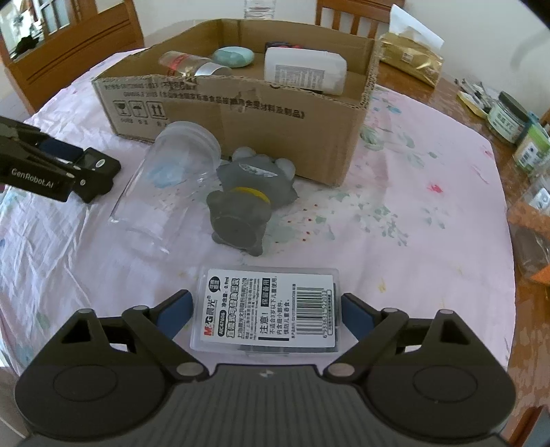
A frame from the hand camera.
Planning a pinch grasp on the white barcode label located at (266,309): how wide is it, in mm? 43 mm
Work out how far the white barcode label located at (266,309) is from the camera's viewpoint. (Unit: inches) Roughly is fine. 6 in
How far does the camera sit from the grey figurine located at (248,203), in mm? 146 mm
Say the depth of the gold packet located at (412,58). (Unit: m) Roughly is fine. 0.32 m
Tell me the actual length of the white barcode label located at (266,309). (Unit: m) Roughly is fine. 0.08 m
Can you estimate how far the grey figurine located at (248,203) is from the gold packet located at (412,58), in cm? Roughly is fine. 44 cm
